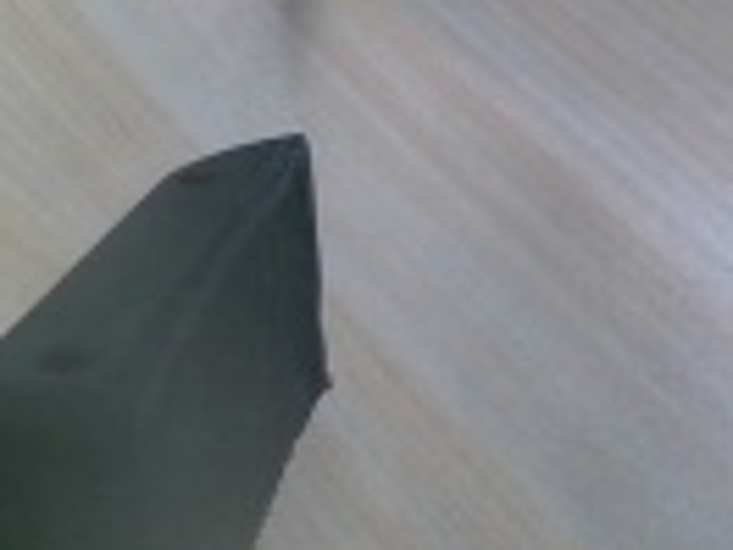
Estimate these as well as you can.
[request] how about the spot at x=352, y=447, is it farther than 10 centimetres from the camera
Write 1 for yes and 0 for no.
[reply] 1
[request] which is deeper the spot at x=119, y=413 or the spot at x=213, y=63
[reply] My answer is the spot at x=213, y=63.
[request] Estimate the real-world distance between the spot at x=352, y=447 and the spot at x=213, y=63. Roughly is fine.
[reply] Approximately 6 centimetres.
